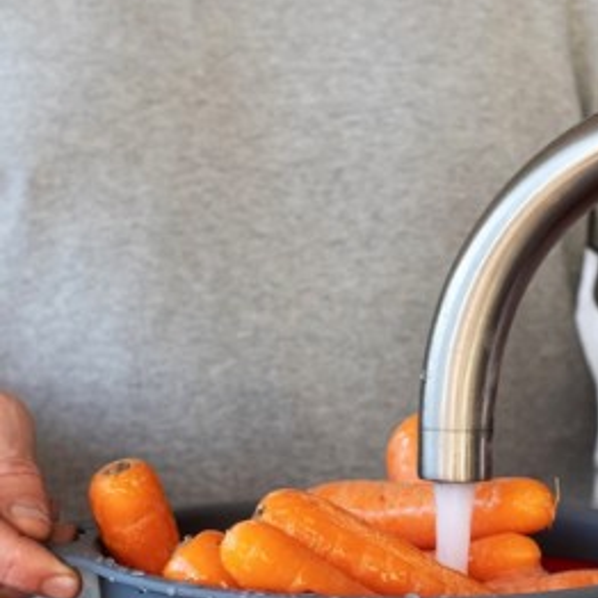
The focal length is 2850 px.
measured depth of the orange carrot seen at x=421, y=505 = 4.0 ft
pixel x=409, y=265 z-depth = 5.2 ft
depth reading for pixel x=341, y=17 = 5.1 ft
pixel x=181, y=382 distance from viewpoint = 5.1 ft
distance camera to pixel x=106, y=197 = 5.0 ft
